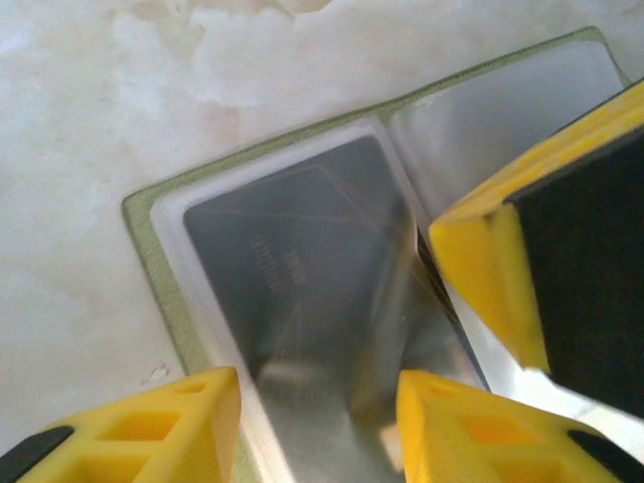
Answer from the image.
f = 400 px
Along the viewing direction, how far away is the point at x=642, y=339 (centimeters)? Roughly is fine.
The depth of the point at x=642, y=339 is 6 cm.
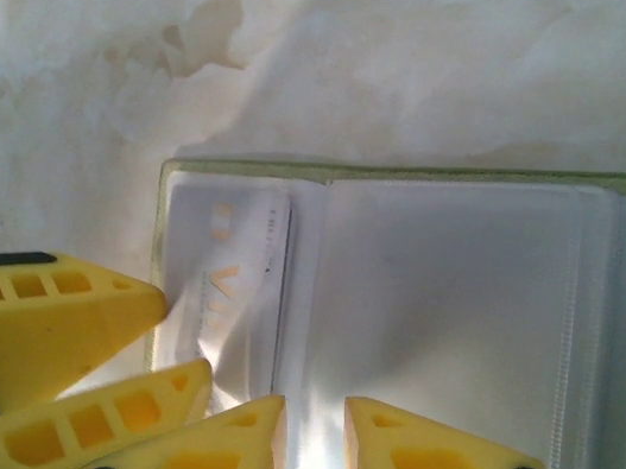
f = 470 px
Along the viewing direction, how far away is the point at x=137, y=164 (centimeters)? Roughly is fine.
The depth of the point at x=137, y=164 is 18 cm.
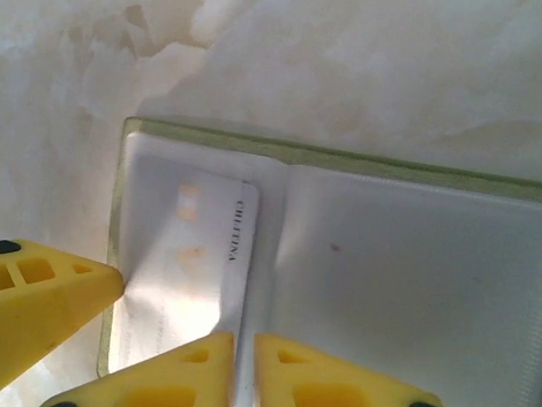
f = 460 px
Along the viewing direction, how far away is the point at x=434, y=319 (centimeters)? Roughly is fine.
The depth of the point at x=434, y=319 is 11 cm.
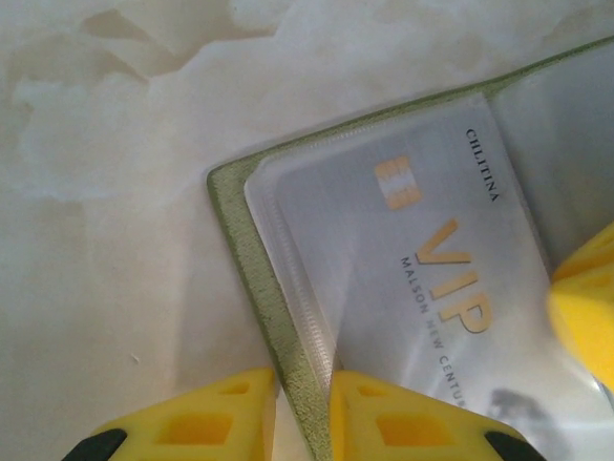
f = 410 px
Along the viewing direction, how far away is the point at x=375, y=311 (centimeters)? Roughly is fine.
The depth of the point at x=375, y=311 is 9 cm.
